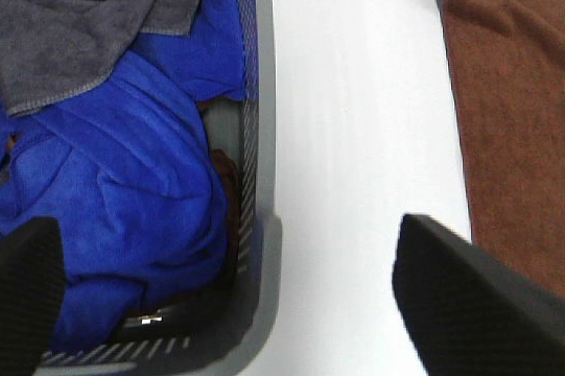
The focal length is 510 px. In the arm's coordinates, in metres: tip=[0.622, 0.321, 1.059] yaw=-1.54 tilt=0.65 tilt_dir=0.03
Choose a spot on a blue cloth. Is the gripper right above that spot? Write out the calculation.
Blue cloth: pixel (111, 161)
Where the gripper would land: (217, 264)
Offset right in the picture ≈ -0.079 m
Offset up in the picture ≈ 0.070 m
Picture right, in the arm's axes = (cos(yaw), sin(yaw)) = (cos(-1.54), sin(-1.54)) = (0.031, -1.000)
Picture up, in the arm's axes = (-sin(yaw), cos(yaw)) = (1.000, 0.031)
Move = offset right * picture right + offset up * picture up = -0.079 * (0.031, -1.000) + 0.070 * (1.000, 0.031) = (0.068, 0.081) m
Goal = tip + move = (0.622, 0.321) + (0.068, 0.081) = (0.690, 0.402) m
Distance to move = sqrt(0.068^2 + 0.081^2) = 0.106 m
Lined up (within 0.02 m)? 0.106 >= 0.02, so no
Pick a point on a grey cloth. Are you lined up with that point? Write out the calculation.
Grey cloth: pixel (46, 1)
Where the gripper would land: (217, 264)
Offset right in the picture ≈ -0.148 m
Offset up in the picture ≈ 0.211 m
Picture right, in the arm's axes = (cos(yaw), sin(yaw)) = (cos(-1.54), sin(-1.54)) = (0.031, -1.000)
Picture up, in the arm's axes = (-sin(yaw), cos(yaw)) = (1.000, 0.031)
Move = offset right * picture right + offset up * picture up = -0.148 * (0.031, -1.000) + 0.211 * (1.000, 0.031) = (0.206, 0.155) m
Goal = tip + move = (0.622, 0.321) + (0.206, 0.155) = (0.828, 0.476) m
Distance to move = sqrt(0.206^2 + 0.155^2) = 0.258 m
Lined up (within 0.02 m)? 0.258 >= 0.02, so no
